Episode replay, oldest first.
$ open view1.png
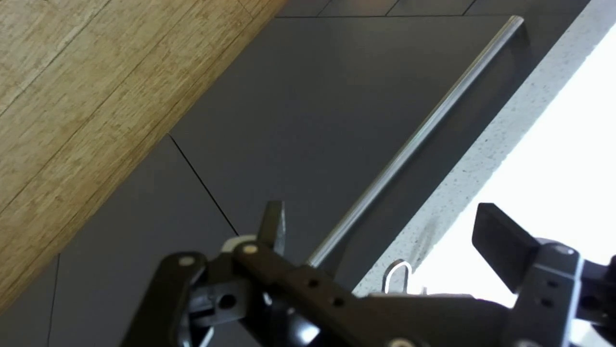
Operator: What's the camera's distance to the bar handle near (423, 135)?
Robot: approx. 342 millimetres
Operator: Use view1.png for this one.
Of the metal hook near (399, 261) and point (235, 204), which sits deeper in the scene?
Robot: point (235, 204)
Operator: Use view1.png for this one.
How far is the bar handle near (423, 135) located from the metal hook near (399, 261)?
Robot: approx. 134 millimetres
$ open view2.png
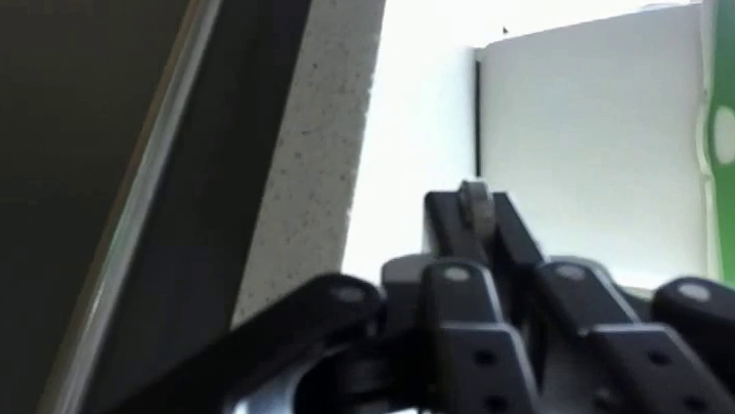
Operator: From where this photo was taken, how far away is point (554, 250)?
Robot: approx. 683 millimetres
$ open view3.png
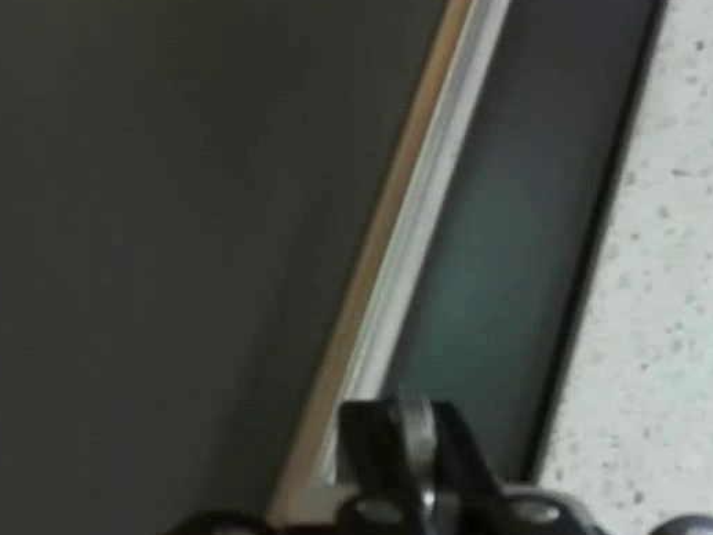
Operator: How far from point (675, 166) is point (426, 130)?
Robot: approx. 60 millimetres
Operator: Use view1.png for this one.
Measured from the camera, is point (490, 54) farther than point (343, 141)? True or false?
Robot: false
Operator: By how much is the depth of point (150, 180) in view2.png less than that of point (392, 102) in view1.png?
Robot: 168 millimetres
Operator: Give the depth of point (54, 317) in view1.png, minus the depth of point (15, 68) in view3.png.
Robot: 424 millimetres
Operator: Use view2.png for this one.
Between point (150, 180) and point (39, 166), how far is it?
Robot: approx. 85 millimetres
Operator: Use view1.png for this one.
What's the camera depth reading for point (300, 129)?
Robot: approx. 541 millimetres
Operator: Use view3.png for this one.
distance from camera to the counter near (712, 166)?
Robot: approx. 244 millimetres
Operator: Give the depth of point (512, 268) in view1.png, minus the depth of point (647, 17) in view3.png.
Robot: -135 millimetres
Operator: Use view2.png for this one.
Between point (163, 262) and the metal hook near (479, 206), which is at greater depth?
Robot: point (163, 262)
